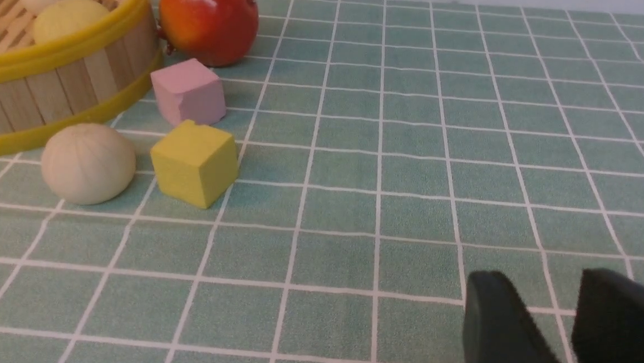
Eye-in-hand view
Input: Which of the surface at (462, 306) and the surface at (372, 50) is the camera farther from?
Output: surface at (372, 50)
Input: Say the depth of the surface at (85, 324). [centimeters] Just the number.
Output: 25
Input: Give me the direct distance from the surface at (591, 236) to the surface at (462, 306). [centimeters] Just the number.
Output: 10
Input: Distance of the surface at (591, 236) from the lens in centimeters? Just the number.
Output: 30
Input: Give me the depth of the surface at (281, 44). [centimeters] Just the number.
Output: 47
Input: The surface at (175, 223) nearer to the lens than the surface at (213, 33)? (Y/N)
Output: Y
